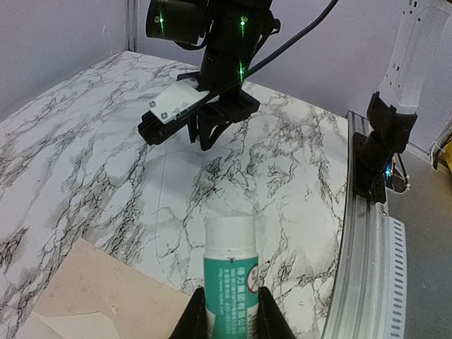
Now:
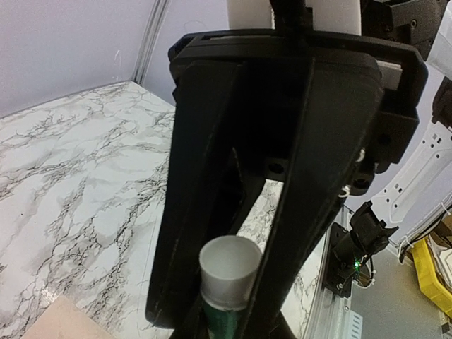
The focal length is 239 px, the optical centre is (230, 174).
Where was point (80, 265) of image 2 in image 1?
[95, 208]
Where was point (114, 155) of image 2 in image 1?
[118, 110]
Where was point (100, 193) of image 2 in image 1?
[109, 143]
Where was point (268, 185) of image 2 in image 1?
[276, 105]
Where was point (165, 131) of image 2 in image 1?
[165, 80]
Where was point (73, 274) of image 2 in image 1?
[89, 217]
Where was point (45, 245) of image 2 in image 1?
[62, 199]
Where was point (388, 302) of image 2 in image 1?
[429, 208]
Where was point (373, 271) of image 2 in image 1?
[406, 176]
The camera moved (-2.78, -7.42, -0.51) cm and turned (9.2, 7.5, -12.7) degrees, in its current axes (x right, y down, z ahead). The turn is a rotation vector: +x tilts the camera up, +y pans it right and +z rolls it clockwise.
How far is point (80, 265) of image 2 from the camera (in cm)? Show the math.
Same point in image 1: (95, 208)
Lens distortion: too large to triangulate
Depth by eye ≈ 24.9 cm
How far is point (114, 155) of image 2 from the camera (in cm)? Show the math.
Same point in image 1: (118, 110)
Lens distortion: too large to triangulate
Depth by eye ≈ 41.7 cm
